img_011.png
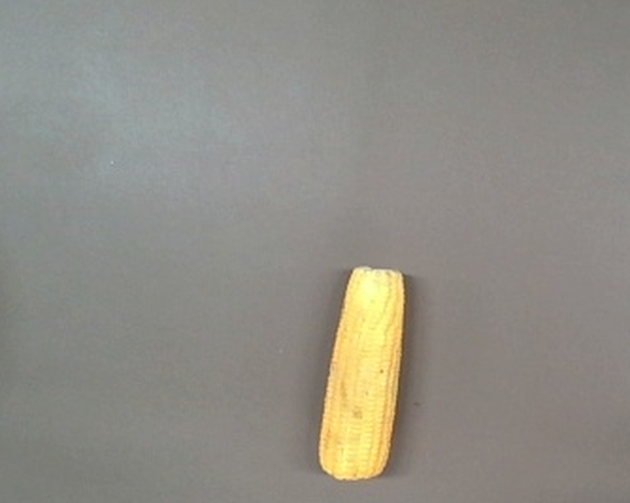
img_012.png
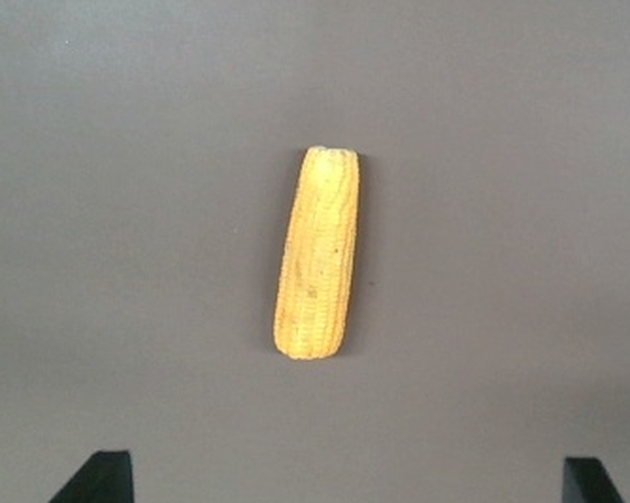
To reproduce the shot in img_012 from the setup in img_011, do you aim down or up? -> down
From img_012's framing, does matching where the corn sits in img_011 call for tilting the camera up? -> yes
